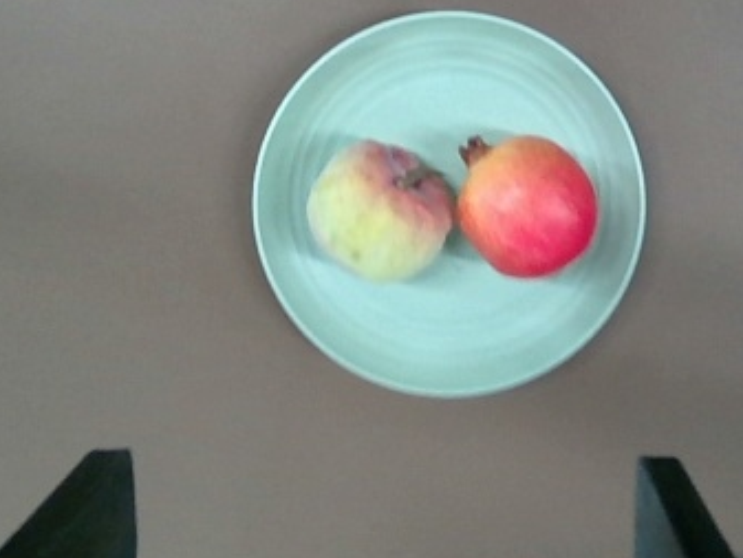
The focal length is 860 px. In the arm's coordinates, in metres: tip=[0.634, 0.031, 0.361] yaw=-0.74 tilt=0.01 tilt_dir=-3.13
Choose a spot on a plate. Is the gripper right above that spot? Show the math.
Plate: at (444, 87)
Where the gripper would land: (428, 206)
Offset right in the picture: about 0.008 m
Offset up in the picture: about 0.062 m
Picture right, in the arm's axes = (cos(yaw), sin(yaw)) = (cos(-0.74), sin(-0.74)) = (0.738, -0.674)
Picture up, in the arm's axes = (-sin(yaw), cos(yaw)) = (0.674, 0.738)
Move = offset right * picture right + offset up * picture up = 0.008 * (0.738, -0.674) + 0.062 * (0.674, 0.738) = (0.048, 0.040) m
Target = tip + move = (0.634, 0.031) + (0.048, 0.040) = (0.682, 0.071) m
Distance to move = sqrt(0.048^2 + 0.040^2) = 0.062 m
Lined up (within 0.02 m)? 0.062 >= 0.02, so no
